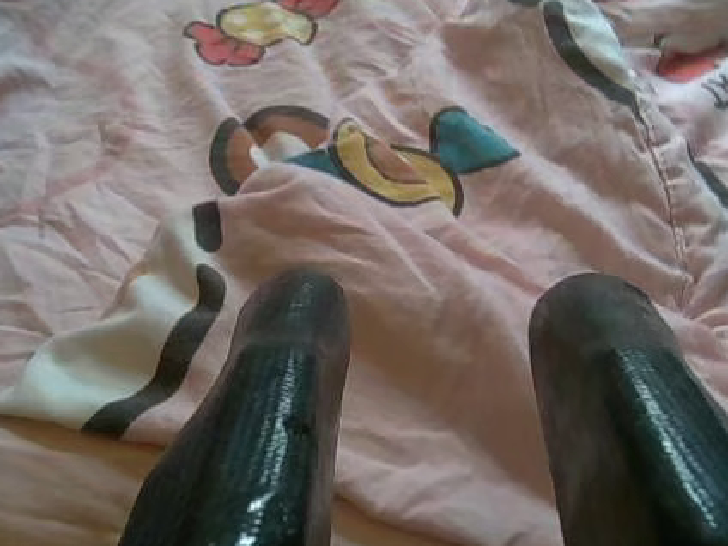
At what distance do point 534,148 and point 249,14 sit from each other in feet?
0.809

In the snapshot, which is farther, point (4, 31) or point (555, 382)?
point (4, 31)

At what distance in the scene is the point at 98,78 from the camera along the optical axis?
425mm

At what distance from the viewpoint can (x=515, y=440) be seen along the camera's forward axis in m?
0.214

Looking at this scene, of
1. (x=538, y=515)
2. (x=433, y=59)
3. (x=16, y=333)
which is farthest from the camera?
(x=433, y=59)

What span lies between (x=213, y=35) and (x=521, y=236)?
0.888 feet

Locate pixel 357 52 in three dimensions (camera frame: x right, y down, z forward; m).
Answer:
(-0.004, -0.141, 0.444)

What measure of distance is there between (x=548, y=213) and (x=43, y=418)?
22.2 cm

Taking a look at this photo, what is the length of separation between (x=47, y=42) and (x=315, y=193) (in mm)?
284

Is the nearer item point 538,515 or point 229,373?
point 229,373

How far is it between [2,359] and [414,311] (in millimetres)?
179

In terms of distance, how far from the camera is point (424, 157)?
0.347 metres

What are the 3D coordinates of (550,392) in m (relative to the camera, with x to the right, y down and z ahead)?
(0.025, 0.016, 0.093)

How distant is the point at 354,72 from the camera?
42.9cm

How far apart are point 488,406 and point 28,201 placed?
26.5 cm

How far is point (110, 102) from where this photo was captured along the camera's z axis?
0.413 meters

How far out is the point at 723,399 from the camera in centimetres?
24.3

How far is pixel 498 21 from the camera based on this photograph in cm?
38.8

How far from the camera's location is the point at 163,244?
0.824ft

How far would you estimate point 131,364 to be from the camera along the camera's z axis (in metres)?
0.221

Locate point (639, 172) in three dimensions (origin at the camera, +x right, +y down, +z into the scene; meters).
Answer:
(0.130, -0.047, 0.323)

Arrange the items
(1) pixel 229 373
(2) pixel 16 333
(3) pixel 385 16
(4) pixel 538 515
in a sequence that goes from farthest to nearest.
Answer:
1. (3) pixel 385 16
2. (2) pixel 16 333
3. (4) pixel 538 515
4. (1) pixel 229 373

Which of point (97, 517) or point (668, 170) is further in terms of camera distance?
point (668, 170)
